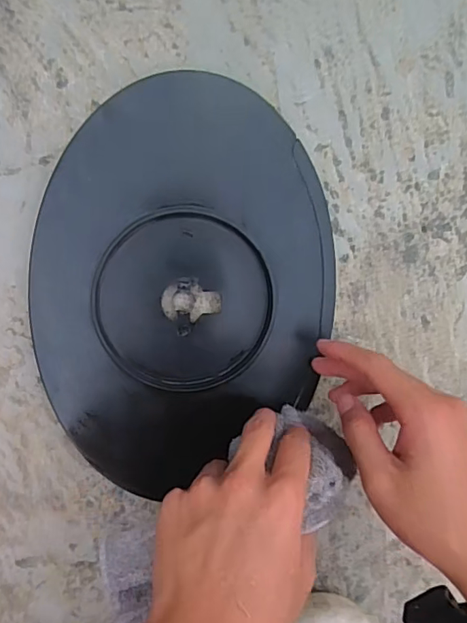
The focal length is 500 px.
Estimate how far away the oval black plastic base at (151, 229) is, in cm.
36.4
